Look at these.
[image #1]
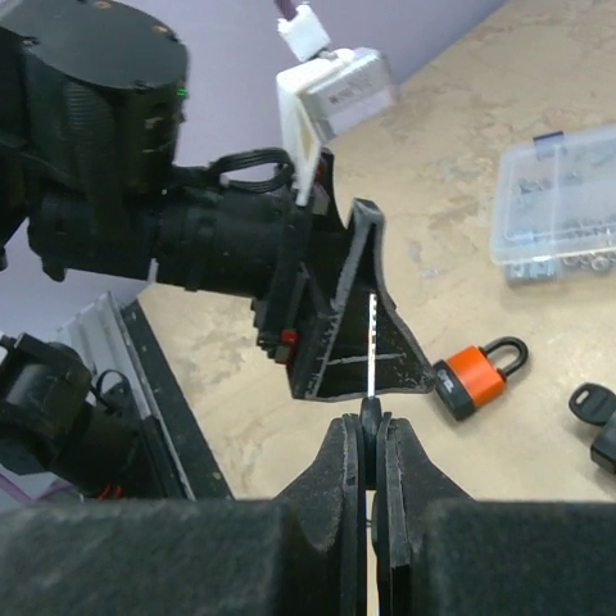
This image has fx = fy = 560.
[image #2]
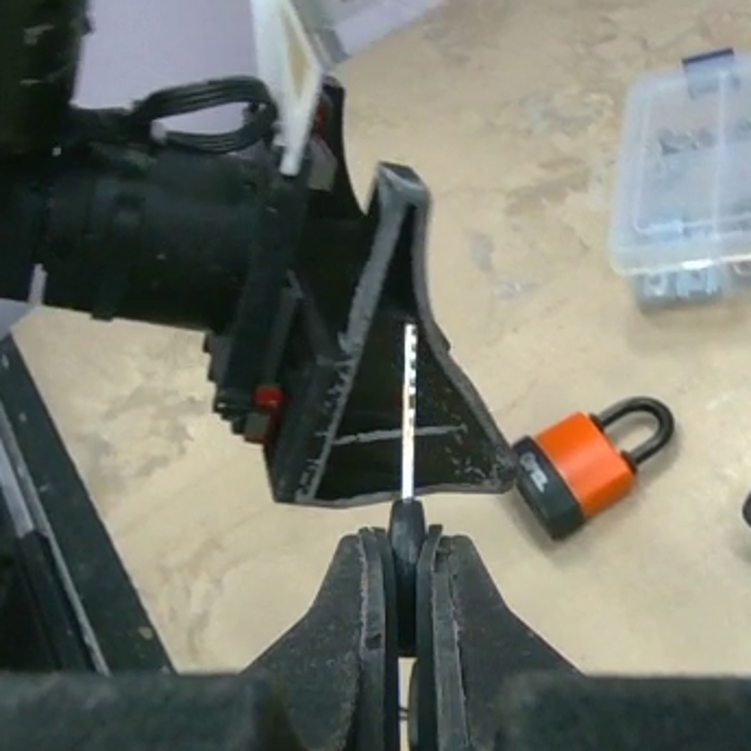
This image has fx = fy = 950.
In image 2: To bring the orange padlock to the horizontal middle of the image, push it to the left.
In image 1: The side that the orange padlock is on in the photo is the right.
